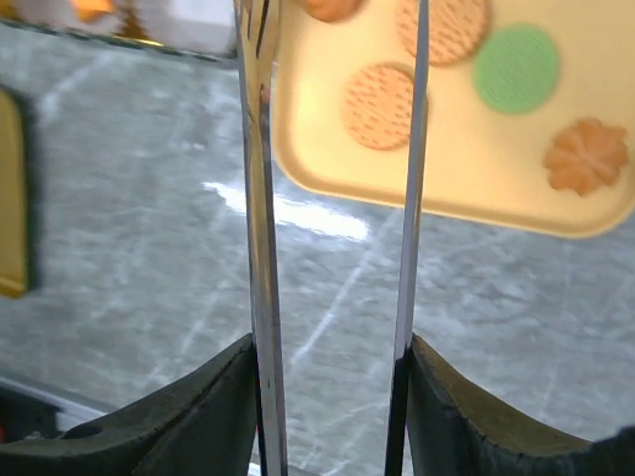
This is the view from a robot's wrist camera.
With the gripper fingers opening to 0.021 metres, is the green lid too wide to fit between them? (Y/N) Y
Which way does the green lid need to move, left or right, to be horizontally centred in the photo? Left
